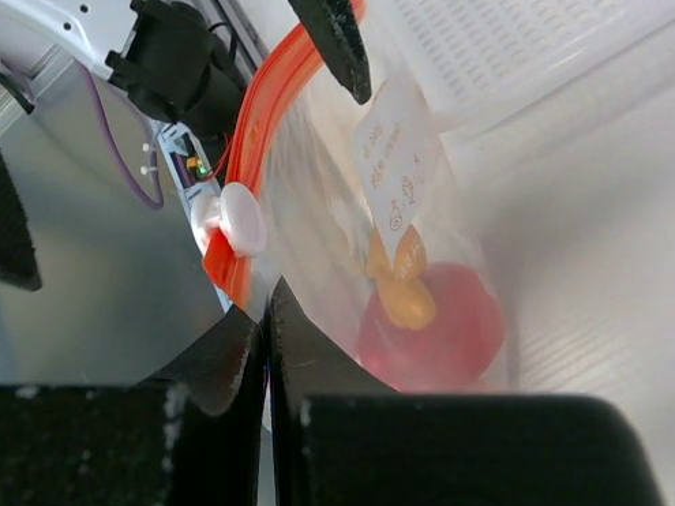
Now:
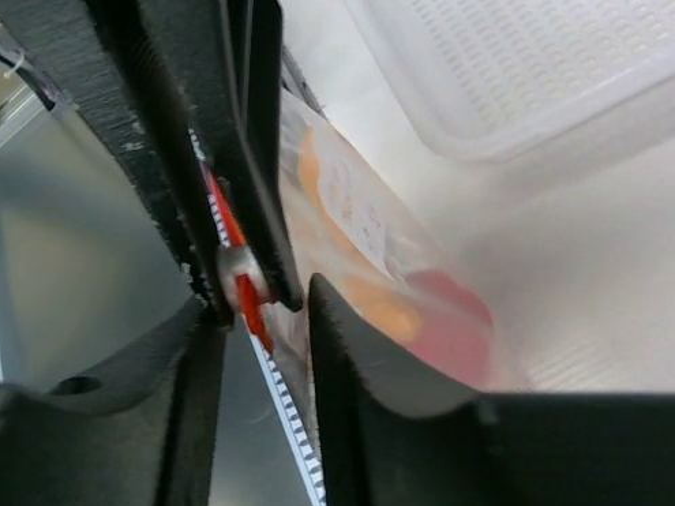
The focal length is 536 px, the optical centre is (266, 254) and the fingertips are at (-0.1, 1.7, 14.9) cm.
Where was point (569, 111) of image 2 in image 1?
[535, 75]
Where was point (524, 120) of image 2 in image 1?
[496, 90]
